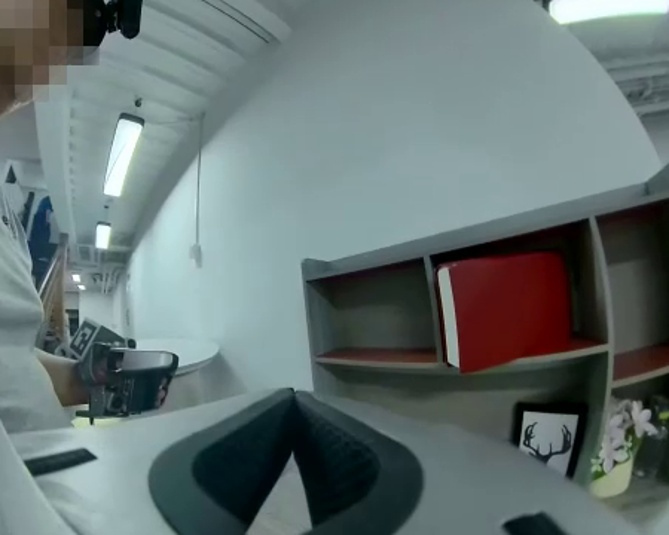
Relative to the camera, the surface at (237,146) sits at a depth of one hundred seven centimetres.
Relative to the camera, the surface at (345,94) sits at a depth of seventy centimetres.
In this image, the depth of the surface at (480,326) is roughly thirty-two centimetres.
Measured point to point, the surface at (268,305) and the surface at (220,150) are one hundred three centimetres apart.
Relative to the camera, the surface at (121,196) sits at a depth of two hundred centimetres.
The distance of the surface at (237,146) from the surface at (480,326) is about one hundred thirty centimetres.
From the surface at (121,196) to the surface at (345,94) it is three hundred centimetres.
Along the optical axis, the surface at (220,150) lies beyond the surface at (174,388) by sixty-three centimetres.
